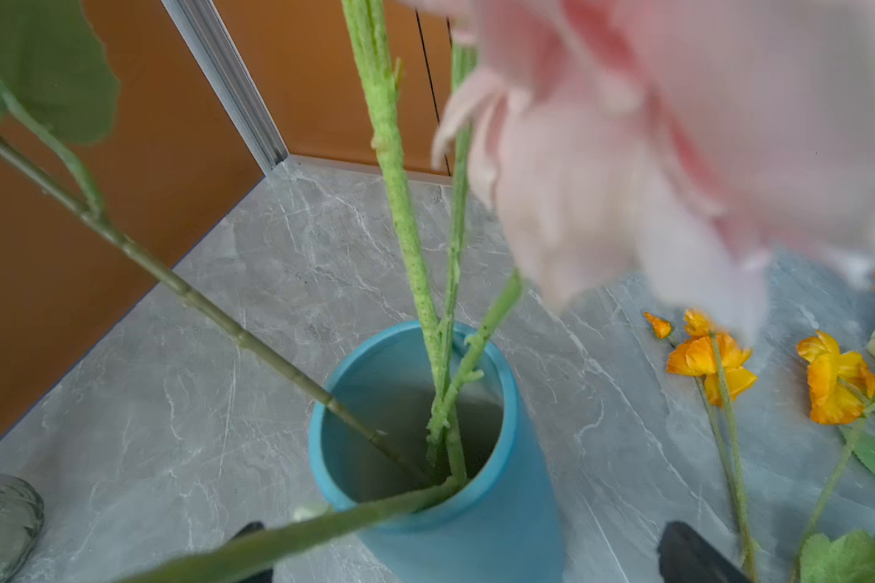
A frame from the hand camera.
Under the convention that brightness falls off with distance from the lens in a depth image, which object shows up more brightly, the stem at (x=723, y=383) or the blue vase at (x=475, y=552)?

the blue vase

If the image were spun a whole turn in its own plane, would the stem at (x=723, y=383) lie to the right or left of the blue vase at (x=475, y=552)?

right

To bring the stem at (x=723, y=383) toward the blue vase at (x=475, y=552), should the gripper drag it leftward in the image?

yes

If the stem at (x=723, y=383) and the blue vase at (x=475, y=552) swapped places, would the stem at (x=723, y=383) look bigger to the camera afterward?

yes

